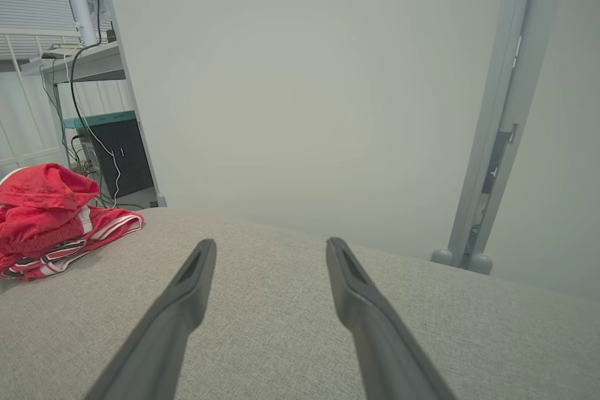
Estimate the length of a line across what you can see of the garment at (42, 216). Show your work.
Real span ≈ 14.8 cm
Edge pixels: (17, 169), (68, 263)
Apparent span = √((68 − 17)² + (263 − 169)²) = 107 px
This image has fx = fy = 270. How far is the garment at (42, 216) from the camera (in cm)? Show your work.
Distance from the camera = focal length × real span ÷ apparent span = 270 × 14.8 ÷ 107 = 37.3 cm
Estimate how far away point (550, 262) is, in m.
0.50
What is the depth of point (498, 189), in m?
0.50
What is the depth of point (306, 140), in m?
0.67
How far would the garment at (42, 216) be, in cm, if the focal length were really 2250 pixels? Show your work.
Distance from the camera = focal length × real span ÷ apparent span = 2250 × 14.8 ÷ 107 = 311.2 cm
